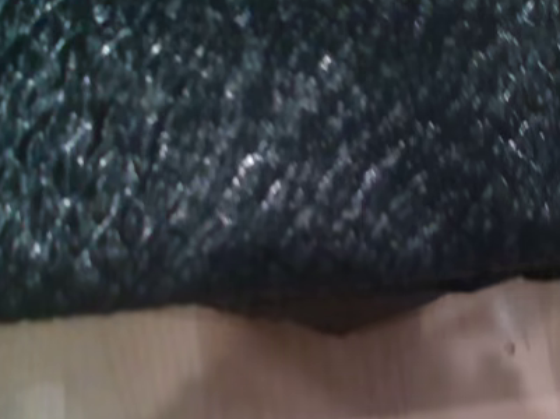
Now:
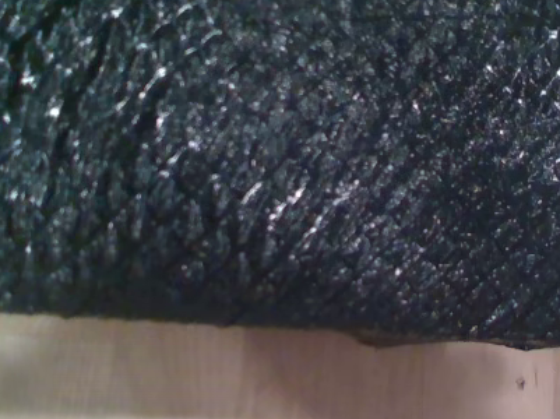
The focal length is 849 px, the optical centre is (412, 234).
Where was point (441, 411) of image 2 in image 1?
[428, 392]
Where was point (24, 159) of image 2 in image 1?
out of view
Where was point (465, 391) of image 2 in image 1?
[451, 368]
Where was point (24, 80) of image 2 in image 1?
out of view
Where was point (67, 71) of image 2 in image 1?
out of view
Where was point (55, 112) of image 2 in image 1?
out of view
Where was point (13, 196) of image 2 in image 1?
out of view
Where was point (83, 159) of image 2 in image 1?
out of view
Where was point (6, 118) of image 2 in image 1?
out of view
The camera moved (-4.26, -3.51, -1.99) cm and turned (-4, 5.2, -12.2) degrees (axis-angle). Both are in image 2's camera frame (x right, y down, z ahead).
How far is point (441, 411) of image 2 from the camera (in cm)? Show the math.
Same point in image 1: (428, 392)
Lens distortion: small
Without the rotation = (428, 392) rotated by (4, -5.2, 12.2) degrees = (324, 324)
Parallax in x = 324 - 441 = -117 px
Pixels from centre = 324 - 412 = -88 px
Depth = (focal length * move right - pixels from centre * move ahead) / parallax = (849 * (-4.26) - (-88) * (-1.99)) / (-117) = (-3616.74 - 175.12) / (-117) = -3791.86 / (-117) = 32.4 cm
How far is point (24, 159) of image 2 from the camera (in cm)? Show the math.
Same point in image 1: out of view, so can't triangulate
Estimated depth ~ 19.2 cm
